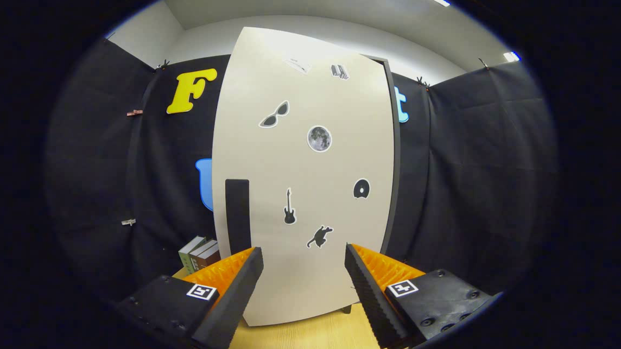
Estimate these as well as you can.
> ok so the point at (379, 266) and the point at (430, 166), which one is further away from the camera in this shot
The point at (430, 166)
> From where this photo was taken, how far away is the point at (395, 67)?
Approximately 910 mm
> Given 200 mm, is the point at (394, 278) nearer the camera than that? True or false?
True
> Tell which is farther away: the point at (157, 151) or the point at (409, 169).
The point at (409, 169)
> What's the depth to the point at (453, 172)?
Approximately 808 mm
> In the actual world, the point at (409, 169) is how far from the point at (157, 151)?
Approximately 1314 mm
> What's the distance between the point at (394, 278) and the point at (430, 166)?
Approximately 1118 mm
